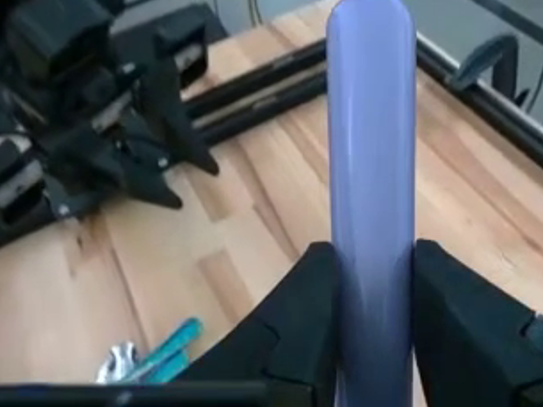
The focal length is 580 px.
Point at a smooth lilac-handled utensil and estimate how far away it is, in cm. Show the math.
Location: (369, 25)
Edges: (333, 234), (413, 234)
Size in the image = 413 - 333 = 80 px
Real size ~ 1.3 cm
Distance from the camera = focal length * real size / size in the image = 580 * 1.3 / 80 = 9.4 cm
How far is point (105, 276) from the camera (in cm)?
53.2
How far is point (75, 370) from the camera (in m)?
0.47
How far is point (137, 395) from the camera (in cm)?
3.5
